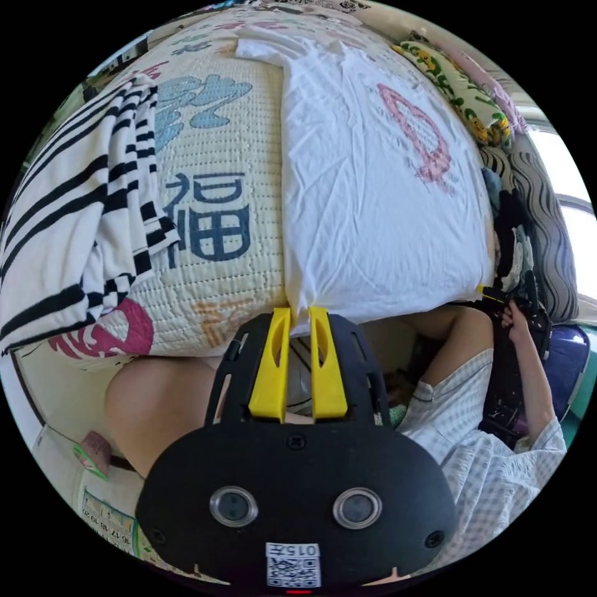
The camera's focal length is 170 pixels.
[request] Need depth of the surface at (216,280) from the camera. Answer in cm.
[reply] Roughly 13.2 centimetres
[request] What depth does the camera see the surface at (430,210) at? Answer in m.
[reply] Roughly 0.222 metres
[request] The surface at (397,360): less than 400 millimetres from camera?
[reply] No
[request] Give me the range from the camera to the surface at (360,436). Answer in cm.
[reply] Roughly 4.6 centimetres
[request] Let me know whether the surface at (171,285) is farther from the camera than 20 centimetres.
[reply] No
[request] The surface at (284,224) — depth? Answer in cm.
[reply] Roughly 14.6 centimetres
